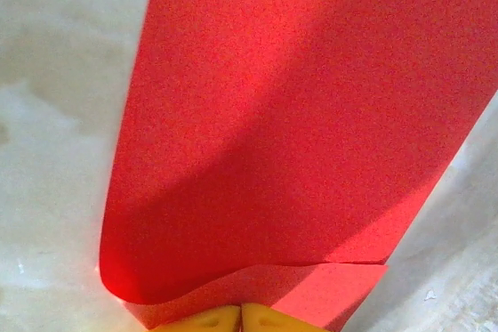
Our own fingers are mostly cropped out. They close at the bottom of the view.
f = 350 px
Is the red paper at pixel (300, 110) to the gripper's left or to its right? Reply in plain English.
The side of the gripper that the red paper at pixel (300, 110) is on is the right.

